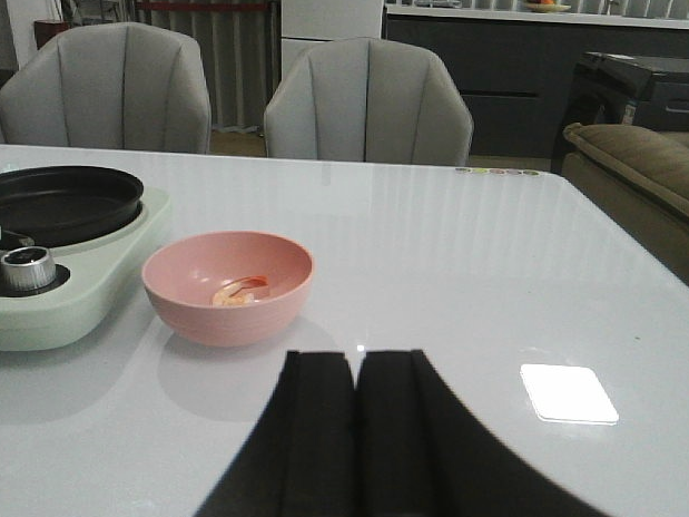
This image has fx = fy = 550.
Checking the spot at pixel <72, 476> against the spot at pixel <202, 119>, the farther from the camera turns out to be the spot at pixel <202, 119>.
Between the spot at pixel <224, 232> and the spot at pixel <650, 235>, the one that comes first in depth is the spot at pixel <224, 232>.
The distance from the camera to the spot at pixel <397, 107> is one hundred twenty-nine centimetres.
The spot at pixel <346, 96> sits one hundred thirty centimetres from the camera.
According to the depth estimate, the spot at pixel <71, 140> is one hundred thirty-three centimetres from the camera.
